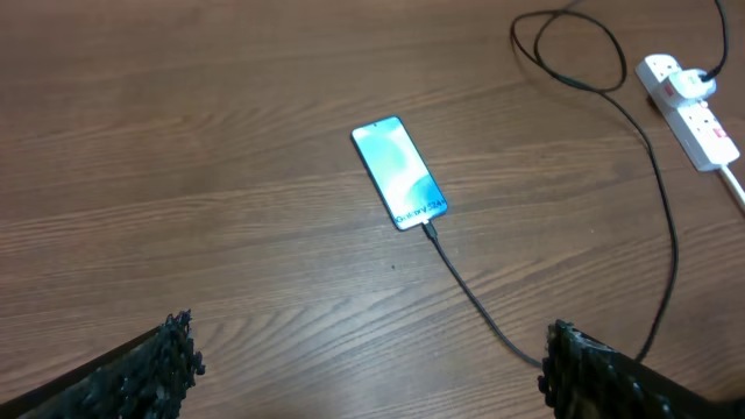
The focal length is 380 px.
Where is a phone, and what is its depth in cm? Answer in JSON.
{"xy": [410, 192], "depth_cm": 49.5}
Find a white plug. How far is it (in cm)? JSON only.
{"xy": [676, 87], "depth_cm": 56.3}
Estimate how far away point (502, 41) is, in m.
0.628
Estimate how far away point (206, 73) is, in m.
0.540
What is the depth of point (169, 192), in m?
0.468
